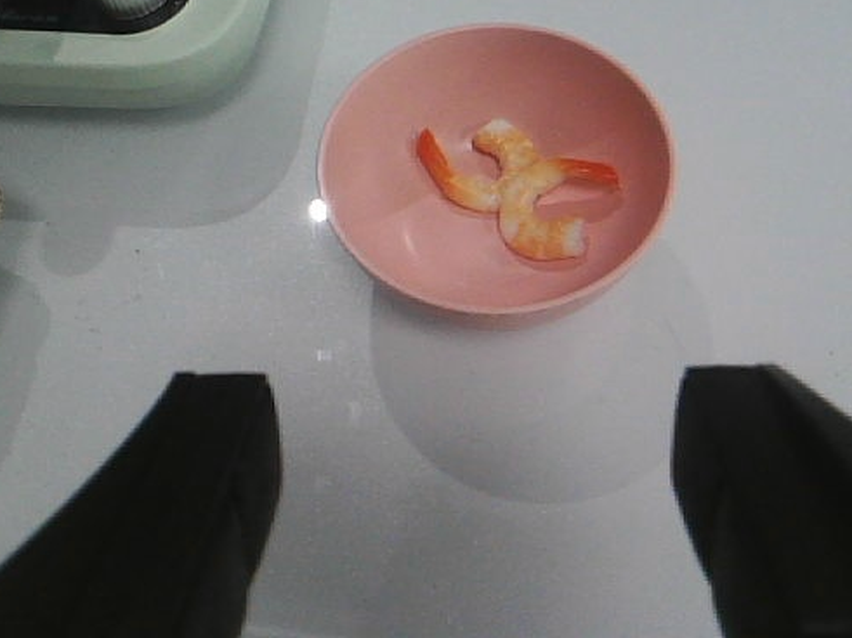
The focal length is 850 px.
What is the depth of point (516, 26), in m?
0.355
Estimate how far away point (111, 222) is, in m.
0.381
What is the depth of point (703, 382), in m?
0.101
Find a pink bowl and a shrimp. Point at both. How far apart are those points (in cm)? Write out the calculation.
Pink bowl: at (457, 78), depth ≈ 36.5 cm
Shrimp: at (538, 238), depth ≈ 34.9 cm
Gap across the image ≈ 7.5 cm
Depth gap = 36.5 - 34.9 = 1.6 cm
Distance = sqrt(gap across the image^2 + depth gap^2) = sqrt(7.5^2 + 1.6^2) = 7.7 cm
